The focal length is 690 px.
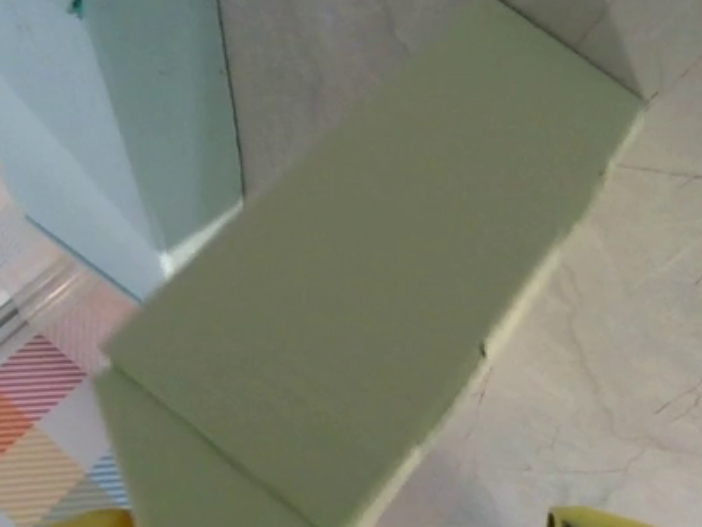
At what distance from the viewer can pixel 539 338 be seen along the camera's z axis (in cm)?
20.0

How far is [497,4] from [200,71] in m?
0.095

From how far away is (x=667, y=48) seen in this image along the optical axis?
4.84 inches

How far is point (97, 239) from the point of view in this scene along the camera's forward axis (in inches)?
10.30

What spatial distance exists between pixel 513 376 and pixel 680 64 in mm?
122

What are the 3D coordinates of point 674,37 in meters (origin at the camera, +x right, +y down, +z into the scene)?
(0.056, -0.039, 0.121)

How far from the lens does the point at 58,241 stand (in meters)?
0.293

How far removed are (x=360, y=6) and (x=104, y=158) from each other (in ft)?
0.304

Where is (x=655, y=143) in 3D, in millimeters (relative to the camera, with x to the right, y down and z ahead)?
(59, -23, 137)

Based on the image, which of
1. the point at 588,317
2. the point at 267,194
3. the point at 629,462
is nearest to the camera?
the point at 267,194

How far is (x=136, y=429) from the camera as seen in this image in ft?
0.308

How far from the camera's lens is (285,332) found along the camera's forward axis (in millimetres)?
101

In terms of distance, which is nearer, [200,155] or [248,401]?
[248,401]

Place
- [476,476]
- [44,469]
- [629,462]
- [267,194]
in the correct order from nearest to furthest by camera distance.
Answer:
1. [267,194]
2. [629,462]
3. [476,476]
4. [44,469]

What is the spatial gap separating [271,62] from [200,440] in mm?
129

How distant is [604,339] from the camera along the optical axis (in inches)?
7.22

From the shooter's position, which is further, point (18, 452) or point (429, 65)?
point (18, 452)

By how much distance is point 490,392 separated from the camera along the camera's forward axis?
23.8 cm

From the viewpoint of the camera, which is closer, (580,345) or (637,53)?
(637,53)

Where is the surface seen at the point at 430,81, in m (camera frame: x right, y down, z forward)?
(0.014, -0.032, 0.125)

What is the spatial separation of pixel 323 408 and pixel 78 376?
806 mm

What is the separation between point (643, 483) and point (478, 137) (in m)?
0.150

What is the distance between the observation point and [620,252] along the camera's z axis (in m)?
0.160
